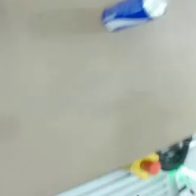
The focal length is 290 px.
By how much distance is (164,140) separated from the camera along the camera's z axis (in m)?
0.640

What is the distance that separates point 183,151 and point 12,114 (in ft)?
1.857

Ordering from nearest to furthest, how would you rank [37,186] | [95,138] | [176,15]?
1. [37,186]
2. [95,138]
3. [176,15]

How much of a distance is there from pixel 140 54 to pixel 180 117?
0.610ft

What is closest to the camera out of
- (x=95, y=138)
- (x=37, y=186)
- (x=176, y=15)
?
(x=37, y=186)

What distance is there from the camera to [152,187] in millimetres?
817

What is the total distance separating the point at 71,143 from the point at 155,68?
0.801 feet

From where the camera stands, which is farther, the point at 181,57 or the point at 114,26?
the point at 181,57

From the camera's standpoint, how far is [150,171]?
0.683m

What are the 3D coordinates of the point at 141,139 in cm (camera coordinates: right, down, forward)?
(9.5, 8.7, 60.6)

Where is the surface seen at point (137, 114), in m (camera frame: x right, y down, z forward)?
(0.084, 0.033, 0.595)

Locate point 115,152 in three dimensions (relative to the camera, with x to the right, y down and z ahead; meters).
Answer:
(0.037, 0.108, 0.573)

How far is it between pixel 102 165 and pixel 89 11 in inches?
11.75

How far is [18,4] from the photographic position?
1.500 ft

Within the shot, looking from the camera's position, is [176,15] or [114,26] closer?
[114,26]

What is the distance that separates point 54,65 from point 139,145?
25.1cm

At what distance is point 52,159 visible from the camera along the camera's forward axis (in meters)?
0.504

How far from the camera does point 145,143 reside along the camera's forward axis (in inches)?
24.11

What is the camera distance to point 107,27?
547mm

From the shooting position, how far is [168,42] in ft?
2.068

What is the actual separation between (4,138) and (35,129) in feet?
0.189

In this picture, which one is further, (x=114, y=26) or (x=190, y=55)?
(x=190, y=55)

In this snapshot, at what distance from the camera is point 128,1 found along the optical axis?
46.7cm
